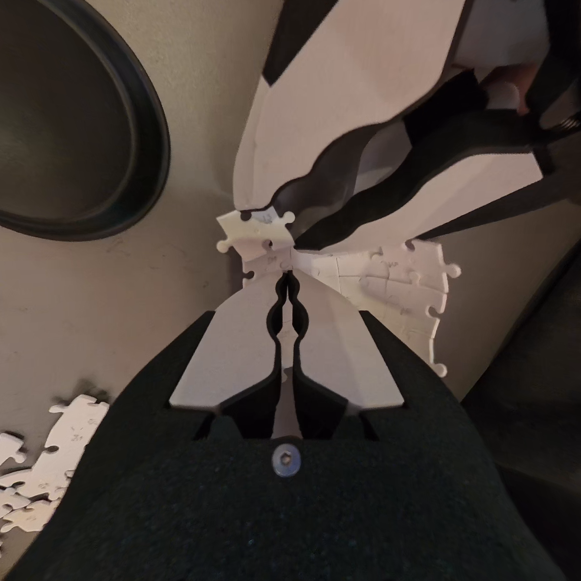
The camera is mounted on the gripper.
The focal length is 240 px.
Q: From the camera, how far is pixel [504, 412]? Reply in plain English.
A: Close to 0.219 metres.
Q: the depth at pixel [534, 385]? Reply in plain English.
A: Depth: 0.205 metres.
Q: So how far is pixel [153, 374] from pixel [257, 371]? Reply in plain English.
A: approx 0.030 metres
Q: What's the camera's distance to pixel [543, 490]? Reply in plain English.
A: Approximately 0.188 metres.
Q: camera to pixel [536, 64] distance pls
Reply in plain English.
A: 0.067 metres or so.
